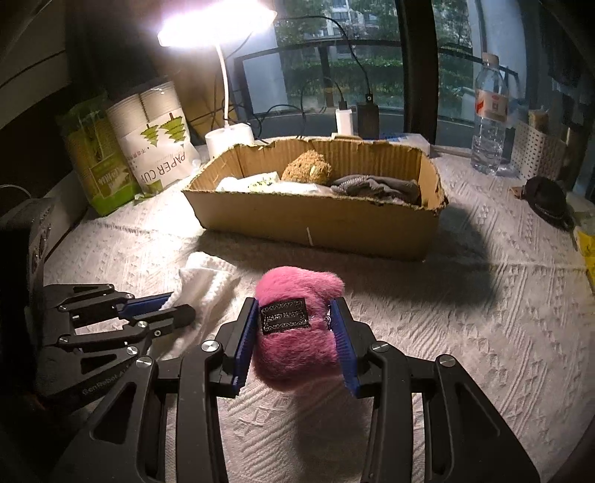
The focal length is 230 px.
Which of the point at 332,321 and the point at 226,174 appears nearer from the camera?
the point at 332,321

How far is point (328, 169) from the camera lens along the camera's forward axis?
0.810 ft

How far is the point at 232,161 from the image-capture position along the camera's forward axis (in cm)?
30.8

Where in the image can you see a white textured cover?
(483,334)

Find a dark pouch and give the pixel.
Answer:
(547, 201)

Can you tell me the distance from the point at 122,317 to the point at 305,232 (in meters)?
0.18

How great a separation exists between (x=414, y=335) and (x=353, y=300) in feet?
0.19

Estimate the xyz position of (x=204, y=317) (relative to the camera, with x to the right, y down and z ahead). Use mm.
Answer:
(-75, 62, 175)

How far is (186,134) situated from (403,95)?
19.37 inches

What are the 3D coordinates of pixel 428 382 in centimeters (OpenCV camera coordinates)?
(4.9, 5.1, 6.1)

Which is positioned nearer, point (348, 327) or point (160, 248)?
point (348, 327)

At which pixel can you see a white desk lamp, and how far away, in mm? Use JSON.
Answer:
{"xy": [227, 134], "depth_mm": 377}

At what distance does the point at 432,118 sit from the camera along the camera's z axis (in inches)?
15.32

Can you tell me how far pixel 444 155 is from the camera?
35.4cm

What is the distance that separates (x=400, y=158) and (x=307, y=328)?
23.1 centimetres

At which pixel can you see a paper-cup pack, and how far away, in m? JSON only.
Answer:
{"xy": [156, 141], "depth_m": 0.339}

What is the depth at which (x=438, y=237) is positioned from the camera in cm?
20.8

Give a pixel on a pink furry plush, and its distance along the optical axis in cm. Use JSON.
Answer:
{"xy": [298, 334], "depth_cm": 10.3}

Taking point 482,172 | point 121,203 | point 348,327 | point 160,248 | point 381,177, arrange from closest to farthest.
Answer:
point 348,327
point 381,177
point 160,248
point 482,172
point 121,203

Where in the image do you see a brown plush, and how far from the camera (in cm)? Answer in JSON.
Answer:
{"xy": [307, 167], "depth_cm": 25.3}

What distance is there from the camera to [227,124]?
392 mm

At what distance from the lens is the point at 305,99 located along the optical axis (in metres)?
0.48

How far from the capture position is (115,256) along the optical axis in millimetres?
269
